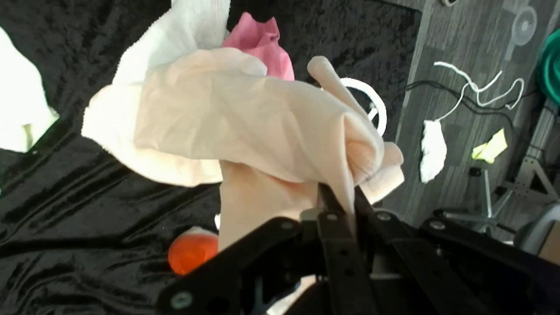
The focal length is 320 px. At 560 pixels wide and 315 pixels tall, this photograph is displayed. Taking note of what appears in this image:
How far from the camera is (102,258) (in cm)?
50.4

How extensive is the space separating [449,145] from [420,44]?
2.104ft

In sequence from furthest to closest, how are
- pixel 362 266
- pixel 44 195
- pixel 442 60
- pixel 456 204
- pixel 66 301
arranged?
pixel 456 204
pixel 442 60
pixel 66 301
pixel 44 195
pixel 362 266

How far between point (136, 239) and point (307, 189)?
44.0 cm

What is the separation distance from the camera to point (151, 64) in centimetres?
43.3

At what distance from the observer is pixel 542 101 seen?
6.565 feet

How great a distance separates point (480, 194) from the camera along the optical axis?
211.0 cm

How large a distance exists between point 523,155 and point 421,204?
78.7 cm

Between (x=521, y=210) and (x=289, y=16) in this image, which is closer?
(x=289, y=16)

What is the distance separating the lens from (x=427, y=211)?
2023 millimetres

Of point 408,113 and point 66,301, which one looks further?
point 408,113

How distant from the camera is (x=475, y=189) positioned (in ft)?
6.83

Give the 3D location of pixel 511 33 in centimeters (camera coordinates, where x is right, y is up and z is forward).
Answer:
(126.4, 69.2, 176.3)

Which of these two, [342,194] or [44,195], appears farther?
[44,195]

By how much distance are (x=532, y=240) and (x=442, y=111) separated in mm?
850

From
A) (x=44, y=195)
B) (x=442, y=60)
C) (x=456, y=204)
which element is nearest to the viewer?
(x=44, y=195)

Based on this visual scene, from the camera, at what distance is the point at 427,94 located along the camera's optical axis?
1.70m

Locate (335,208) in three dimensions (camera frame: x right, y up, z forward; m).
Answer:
(0.023, -0.021, 0.137)

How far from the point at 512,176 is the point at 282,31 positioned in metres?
2.27

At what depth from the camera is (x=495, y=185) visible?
2124 millimetres

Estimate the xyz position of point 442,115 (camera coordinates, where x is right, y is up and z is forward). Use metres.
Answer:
(0.893, 0.240, 1.778)

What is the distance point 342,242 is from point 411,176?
1933mm

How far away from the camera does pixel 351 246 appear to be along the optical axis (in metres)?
0.10
